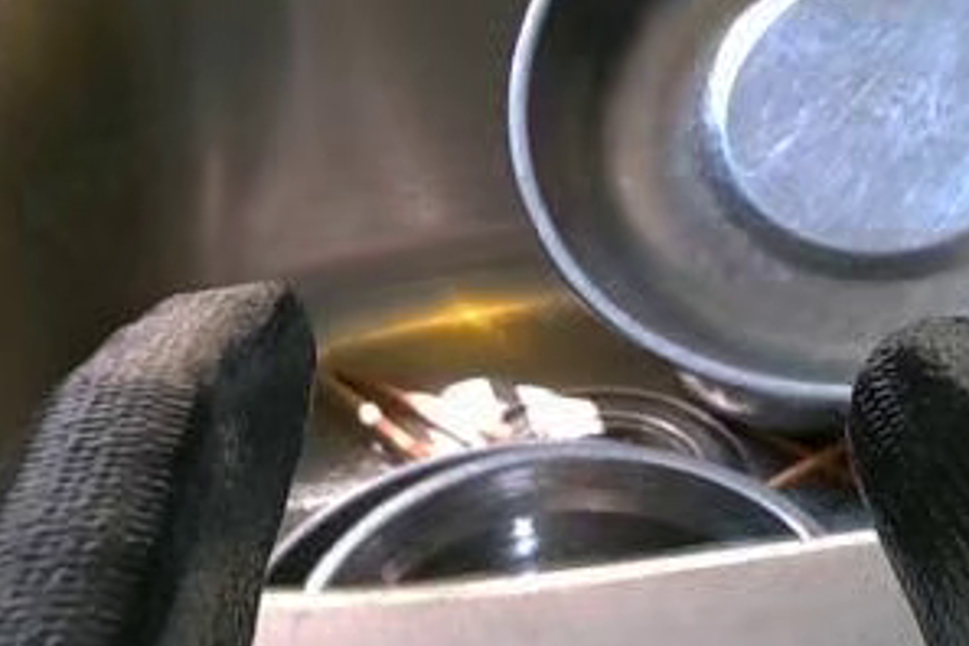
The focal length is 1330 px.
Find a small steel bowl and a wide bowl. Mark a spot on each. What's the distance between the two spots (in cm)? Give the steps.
Small steel bowl: at (510, 507), depth ~ 44.2 cm
Wide bowl: at (853, 79), depth ~ 32.6 cm
Difference across the image ~ 15.5 cm
Depth difference = 44.2 - 32.6 = 11.6 cm
Distance = sqrt(difference across the image**2 + depth difference**2) = sqrt(15.5**2 + 11.6**2) = 19.4 cm
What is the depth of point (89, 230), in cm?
48.0
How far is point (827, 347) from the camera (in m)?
0.290
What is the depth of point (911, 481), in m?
0.097
